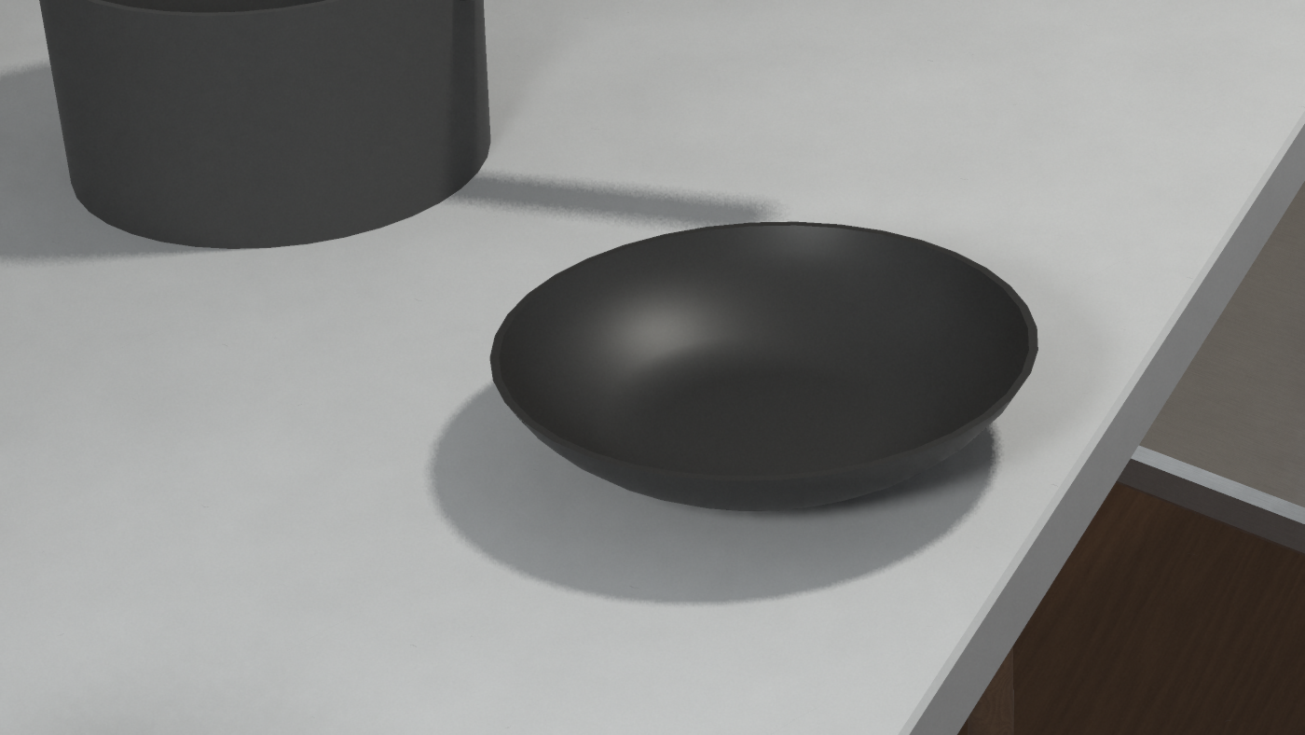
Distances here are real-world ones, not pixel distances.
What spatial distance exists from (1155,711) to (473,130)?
133.3 centimetres

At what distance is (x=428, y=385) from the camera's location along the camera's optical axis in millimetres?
1250

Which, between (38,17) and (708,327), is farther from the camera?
(38,17)

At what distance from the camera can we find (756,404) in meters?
1.218

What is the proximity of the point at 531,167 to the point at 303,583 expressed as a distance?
306mm

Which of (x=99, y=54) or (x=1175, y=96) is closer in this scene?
(x=99, y=54)

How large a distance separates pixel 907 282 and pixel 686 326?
3.06 inches

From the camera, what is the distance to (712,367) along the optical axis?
1242mm

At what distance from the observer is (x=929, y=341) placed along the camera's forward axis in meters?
1.228

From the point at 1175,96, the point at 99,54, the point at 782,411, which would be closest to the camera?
the point at 782,411

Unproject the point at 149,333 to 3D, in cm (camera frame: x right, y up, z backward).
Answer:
(-18.0, 1.2, -129.6)

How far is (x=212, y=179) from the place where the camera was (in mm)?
1339

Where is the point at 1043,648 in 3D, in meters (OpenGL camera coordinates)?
(0.290, -0.208, -2.684)

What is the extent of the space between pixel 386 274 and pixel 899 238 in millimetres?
199

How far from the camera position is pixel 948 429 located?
1.182 metres

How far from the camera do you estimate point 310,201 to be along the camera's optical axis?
4.411 ft

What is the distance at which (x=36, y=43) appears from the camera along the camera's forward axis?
1.537 meters

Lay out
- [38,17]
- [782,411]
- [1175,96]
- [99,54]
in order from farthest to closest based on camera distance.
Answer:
[38,17] → [1175,96] → [99,54] → [782,411]

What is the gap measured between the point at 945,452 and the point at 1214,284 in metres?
0.216

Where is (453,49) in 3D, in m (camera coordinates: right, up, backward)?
(-0.075, 0.119, -1.360)

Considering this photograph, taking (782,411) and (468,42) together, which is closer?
(782,411)

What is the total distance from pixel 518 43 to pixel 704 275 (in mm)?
279

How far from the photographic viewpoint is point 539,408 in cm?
118.9
